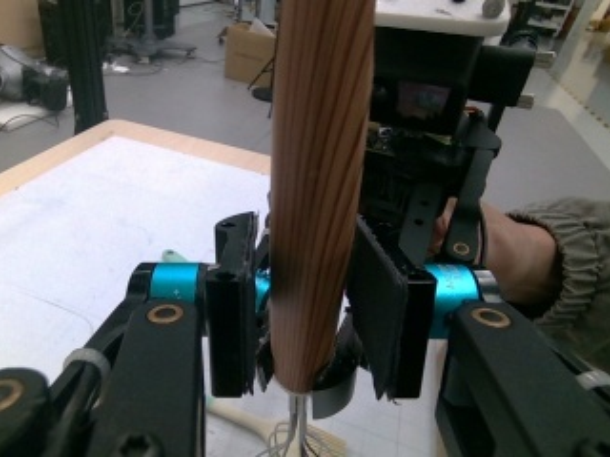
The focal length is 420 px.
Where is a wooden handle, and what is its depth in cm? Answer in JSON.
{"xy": [323, 73], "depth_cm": 7.2}
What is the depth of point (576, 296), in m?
0.217
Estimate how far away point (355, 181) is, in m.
0.083
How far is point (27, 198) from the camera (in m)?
0.490
